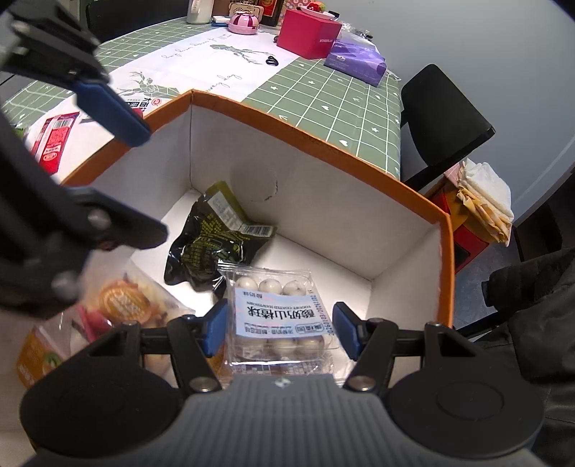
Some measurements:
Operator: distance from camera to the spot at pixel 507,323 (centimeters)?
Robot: 34.0 centimeters
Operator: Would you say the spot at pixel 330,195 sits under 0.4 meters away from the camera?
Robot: yes
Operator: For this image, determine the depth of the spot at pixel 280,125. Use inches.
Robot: 6.7 inches
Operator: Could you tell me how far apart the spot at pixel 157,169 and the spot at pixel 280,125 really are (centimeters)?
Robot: 9.8 centimeters
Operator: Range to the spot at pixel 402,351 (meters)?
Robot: 0.084 meters
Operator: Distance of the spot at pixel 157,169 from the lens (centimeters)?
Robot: 18.6 centimeters
